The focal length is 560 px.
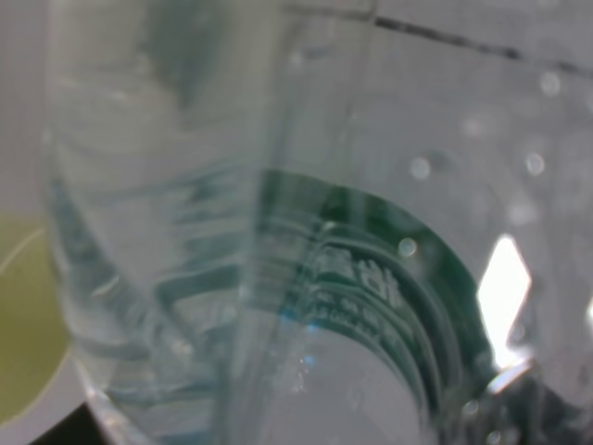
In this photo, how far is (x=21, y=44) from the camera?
316 millimetres

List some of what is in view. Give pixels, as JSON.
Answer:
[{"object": "bottle", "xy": [307, 232]}]
